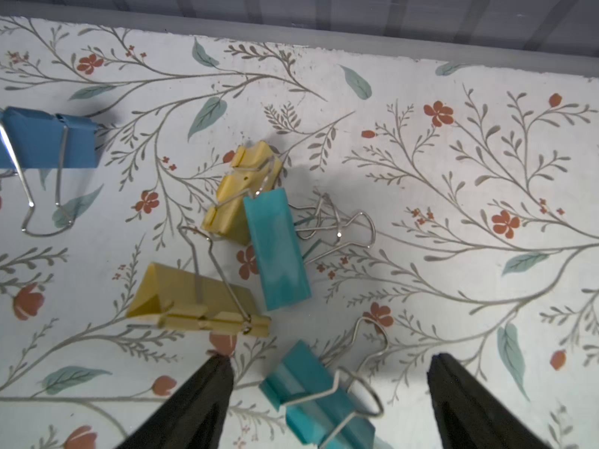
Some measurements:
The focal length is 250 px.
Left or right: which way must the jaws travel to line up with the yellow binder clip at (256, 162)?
Left.
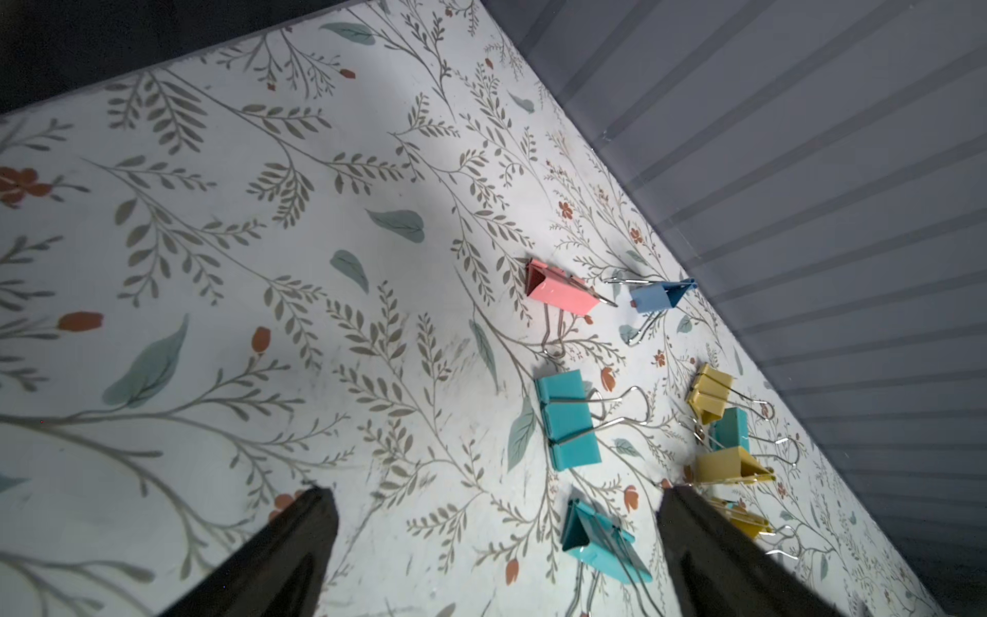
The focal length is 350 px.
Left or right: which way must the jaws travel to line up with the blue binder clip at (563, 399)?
Right.
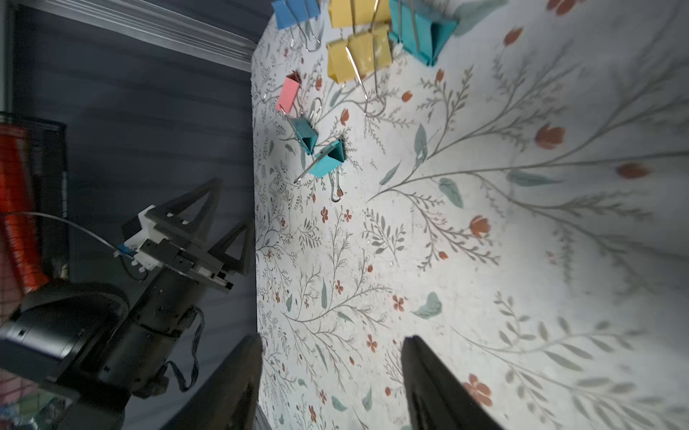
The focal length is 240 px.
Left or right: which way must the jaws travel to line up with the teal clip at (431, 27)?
Right.
